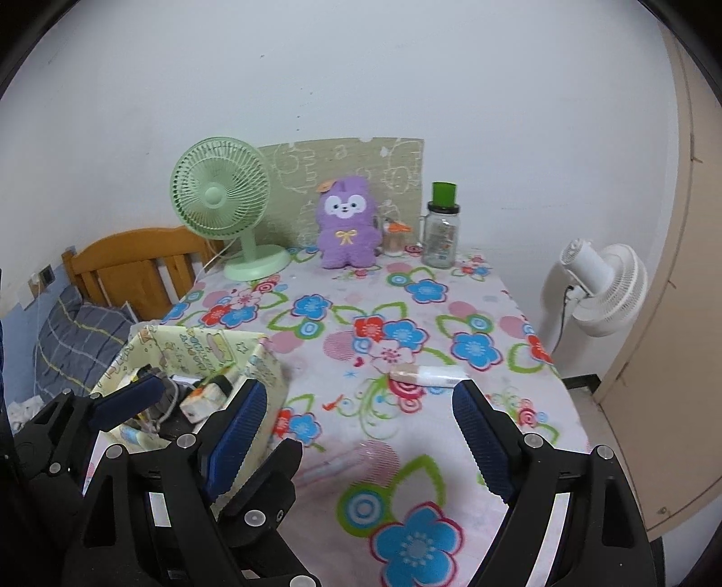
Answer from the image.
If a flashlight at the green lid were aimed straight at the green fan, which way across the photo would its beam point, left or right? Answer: left
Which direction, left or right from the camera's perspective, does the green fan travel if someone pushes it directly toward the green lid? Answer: right
